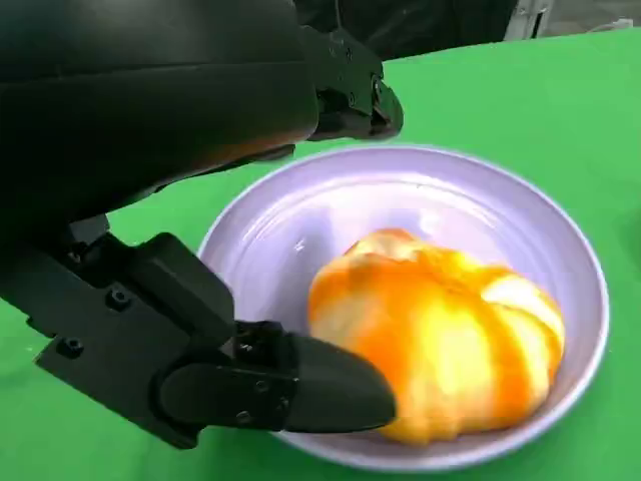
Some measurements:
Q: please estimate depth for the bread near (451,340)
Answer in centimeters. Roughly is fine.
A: roughly 13 centimeters
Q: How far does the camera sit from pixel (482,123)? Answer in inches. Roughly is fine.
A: roughly 13 inches
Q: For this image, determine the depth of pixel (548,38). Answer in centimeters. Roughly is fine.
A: roughly 43 centimeters
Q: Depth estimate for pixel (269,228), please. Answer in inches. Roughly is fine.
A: roughly 9 inches
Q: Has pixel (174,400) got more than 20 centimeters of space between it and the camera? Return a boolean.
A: false
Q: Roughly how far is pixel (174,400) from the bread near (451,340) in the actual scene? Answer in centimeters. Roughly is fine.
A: roughly 9 centimeters
